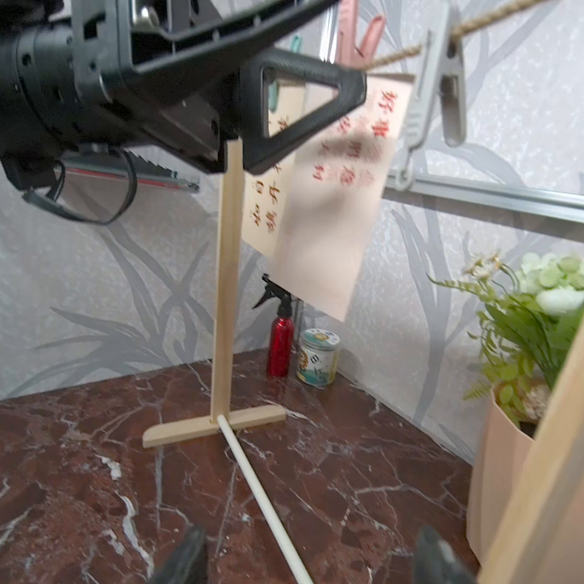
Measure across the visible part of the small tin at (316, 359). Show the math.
Actual size: about 10.8 cm
Endpoints: (313, 385), (321, 329)
Size in pixels = sqrt((321 - 313)^2 + (385 - 329)^2) = 57 px
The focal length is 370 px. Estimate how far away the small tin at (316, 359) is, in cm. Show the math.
Depth = focal length * actual size / size in pixels = 370 * 10.8 / 57 = 70.1 cm
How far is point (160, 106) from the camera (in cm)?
14.9
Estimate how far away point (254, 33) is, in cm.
13.1
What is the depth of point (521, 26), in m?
0.514
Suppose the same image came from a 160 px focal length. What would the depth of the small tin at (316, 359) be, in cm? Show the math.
Depth = focal length * actual size / size in pixels = 160 * 10.8 / 57 = 30.3 cm
